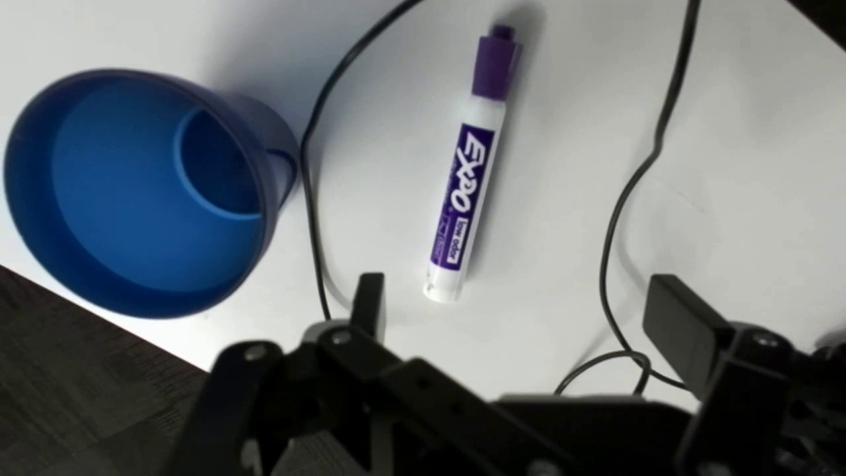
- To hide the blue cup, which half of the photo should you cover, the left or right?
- left
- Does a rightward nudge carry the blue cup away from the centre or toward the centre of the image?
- toward the centre
